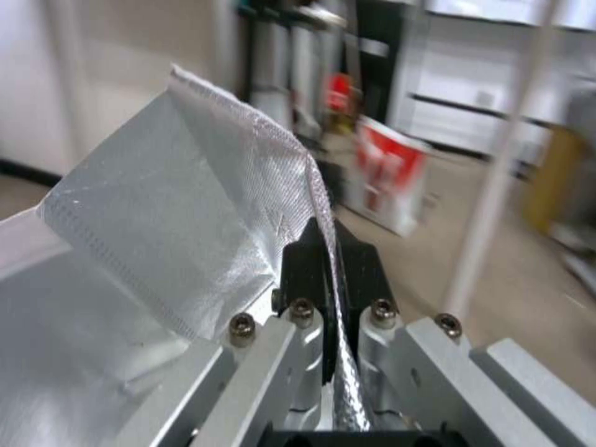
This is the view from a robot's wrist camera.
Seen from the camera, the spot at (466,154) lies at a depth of 2714 millimeters.
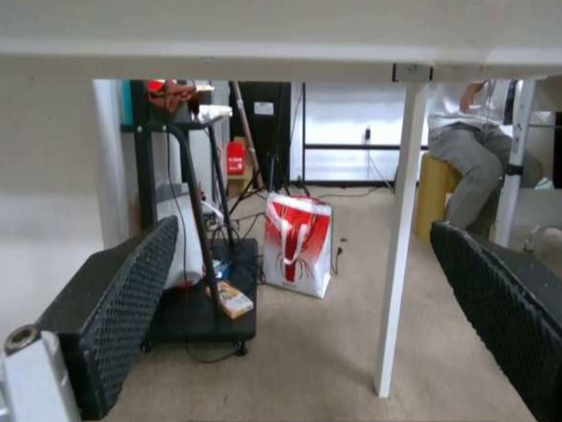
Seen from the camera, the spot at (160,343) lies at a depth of 1071 millimeters.
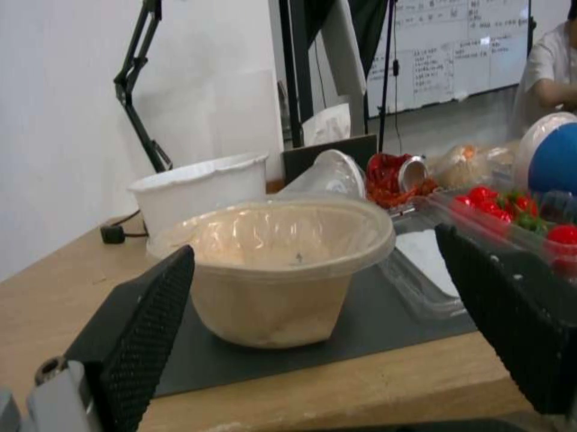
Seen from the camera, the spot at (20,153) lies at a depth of 746 millimeters.
